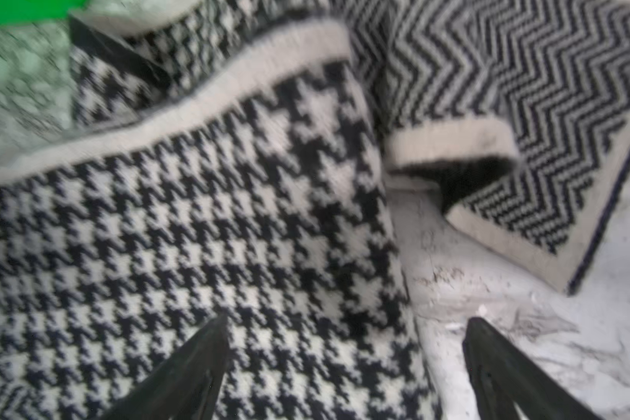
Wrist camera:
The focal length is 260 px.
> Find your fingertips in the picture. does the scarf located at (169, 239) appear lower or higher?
higher
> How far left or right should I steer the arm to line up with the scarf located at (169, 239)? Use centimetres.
11.3 cm left
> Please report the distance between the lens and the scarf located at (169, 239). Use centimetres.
approximately 16.8 cm
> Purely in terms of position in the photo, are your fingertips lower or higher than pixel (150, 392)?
higher
